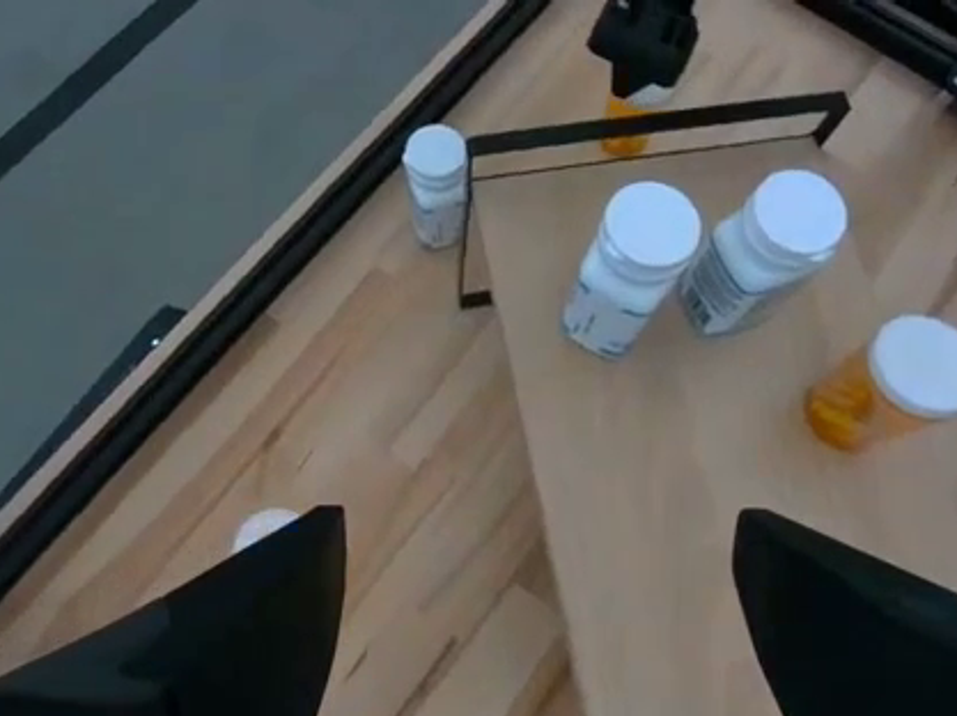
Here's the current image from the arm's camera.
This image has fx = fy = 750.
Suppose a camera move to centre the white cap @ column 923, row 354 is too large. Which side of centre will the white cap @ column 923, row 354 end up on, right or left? Left
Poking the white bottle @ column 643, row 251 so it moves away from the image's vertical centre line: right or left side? Left
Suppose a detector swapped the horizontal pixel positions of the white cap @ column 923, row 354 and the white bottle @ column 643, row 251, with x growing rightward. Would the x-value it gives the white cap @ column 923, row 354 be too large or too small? Too small
